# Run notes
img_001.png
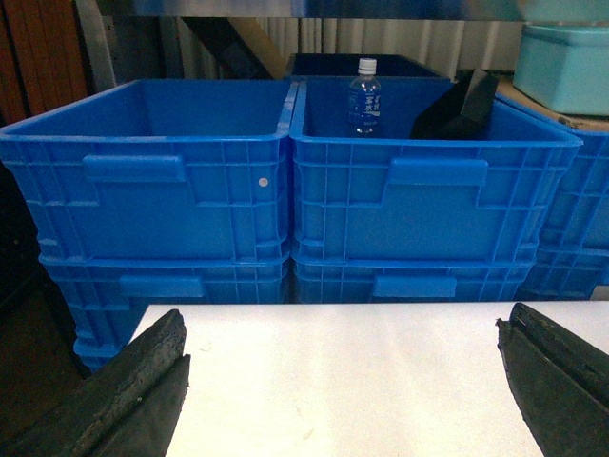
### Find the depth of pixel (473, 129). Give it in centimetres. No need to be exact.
about 60 cm

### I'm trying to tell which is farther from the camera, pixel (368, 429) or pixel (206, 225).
pixel (206, 225)

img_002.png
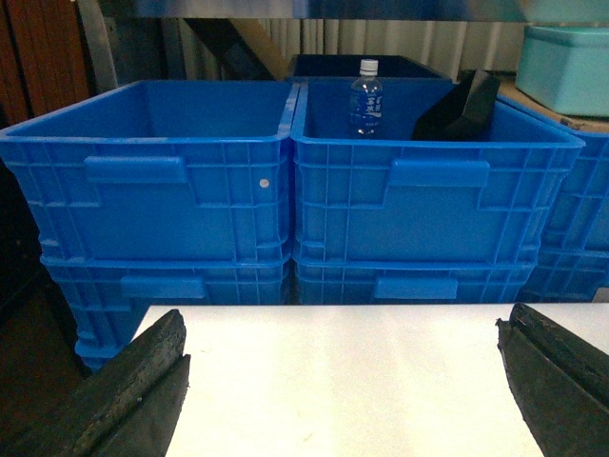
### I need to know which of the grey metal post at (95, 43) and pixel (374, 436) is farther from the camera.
the grey metal post at (95, 43)

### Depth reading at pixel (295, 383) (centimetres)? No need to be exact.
about 38 cm

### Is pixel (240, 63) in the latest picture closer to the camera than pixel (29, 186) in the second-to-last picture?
no

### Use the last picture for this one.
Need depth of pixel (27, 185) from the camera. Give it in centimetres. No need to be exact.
about 42 cm

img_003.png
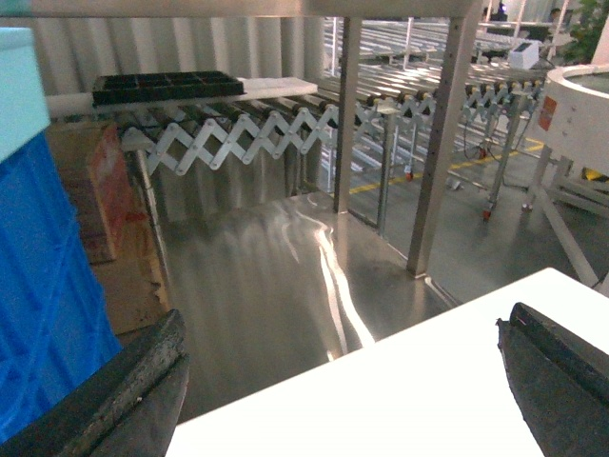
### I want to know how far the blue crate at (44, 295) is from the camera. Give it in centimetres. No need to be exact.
about 39 cm

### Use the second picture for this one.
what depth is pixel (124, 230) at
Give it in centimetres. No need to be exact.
about 45 cm

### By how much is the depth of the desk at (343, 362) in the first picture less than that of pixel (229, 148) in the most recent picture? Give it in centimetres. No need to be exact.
80 cm

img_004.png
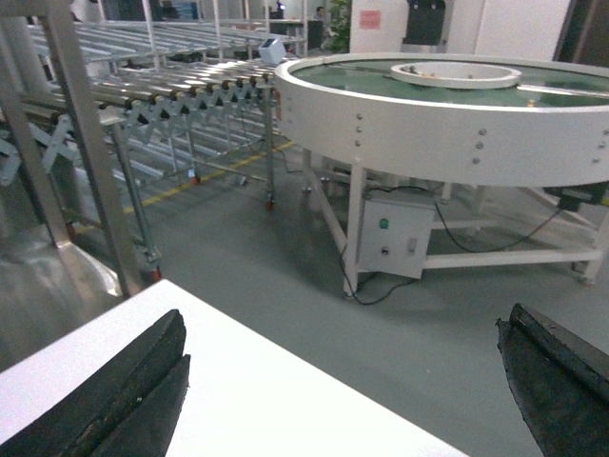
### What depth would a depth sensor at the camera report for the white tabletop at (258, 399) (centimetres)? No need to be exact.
about 40 cm

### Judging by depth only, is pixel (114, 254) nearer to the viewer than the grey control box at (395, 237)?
yes

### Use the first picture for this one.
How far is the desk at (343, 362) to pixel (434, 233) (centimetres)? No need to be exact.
about 19 cm

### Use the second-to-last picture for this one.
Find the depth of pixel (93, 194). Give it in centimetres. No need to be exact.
about 63 cm

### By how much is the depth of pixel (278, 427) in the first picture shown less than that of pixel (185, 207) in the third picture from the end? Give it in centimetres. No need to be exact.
9 cm

